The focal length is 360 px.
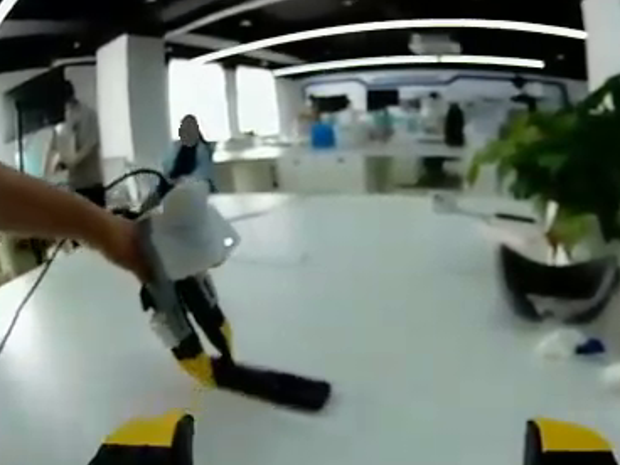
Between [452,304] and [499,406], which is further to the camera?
[452,304]

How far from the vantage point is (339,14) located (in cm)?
347.2

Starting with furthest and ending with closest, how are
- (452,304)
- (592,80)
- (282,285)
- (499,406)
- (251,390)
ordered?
(592,80), (282,285), (452,304), (251,390), (499,406)

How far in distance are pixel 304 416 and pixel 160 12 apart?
3772 millimetres

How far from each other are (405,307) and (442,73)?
4.400 meters

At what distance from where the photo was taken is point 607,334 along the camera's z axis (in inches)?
12.37

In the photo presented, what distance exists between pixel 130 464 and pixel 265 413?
0.259 m

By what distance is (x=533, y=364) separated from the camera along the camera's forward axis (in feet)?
1.004

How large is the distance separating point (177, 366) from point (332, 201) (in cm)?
78.8

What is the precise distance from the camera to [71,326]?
0.482 meters

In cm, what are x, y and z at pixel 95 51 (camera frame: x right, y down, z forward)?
(-255.6, -209.6, 320.8)

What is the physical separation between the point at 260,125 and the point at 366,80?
4.988ft

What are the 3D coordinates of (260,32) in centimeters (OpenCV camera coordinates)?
(-68.7, -249.3, 395.0)

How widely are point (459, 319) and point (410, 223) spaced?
42.9 cm

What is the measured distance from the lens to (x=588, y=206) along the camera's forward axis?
1.125 ft

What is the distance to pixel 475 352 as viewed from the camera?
1.134ft

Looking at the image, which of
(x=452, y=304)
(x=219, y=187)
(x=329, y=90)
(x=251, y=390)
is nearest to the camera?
(x=251, y=390)

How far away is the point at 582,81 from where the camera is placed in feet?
10.477

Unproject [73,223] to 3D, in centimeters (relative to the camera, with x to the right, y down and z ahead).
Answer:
(-21.3, -1.1, 26.8)

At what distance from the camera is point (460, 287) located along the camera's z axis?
497 mm

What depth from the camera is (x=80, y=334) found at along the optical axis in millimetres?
458

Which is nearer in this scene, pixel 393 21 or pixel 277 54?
pixel 393 21
